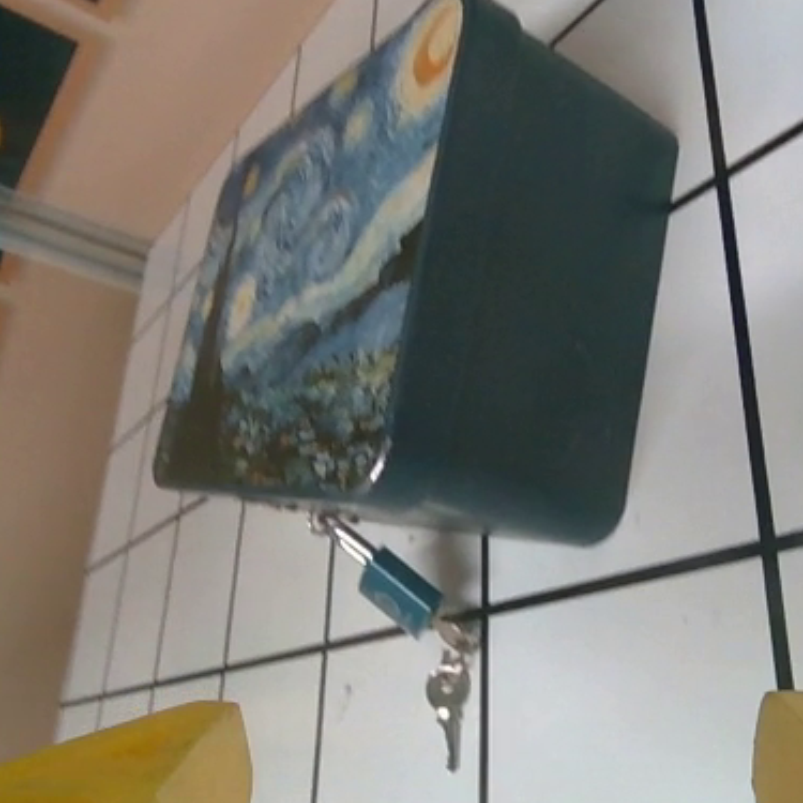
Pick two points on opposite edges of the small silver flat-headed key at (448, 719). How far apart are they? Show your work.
True span ~ 3.2 cm
Edges: (448, 660), (448, 769)
Apparent span = 769 - 660 = 109 px
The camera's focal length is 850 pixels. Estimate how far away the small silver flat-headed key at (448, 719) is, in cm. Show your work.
Distance from the camera = focal length * true span / apparent span = 850 * 3.2 / 109 = 25.0 cm
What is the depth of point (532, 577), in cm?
24.3
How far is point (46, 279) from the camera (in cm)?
78.2
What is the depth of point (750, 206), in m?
0.21
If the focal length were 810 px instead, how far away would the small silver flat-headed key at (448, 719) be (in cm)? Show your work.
Distance from the camera = focal length * true span / apparent span = 810 * 3.2 / 109 = 23.8 cm
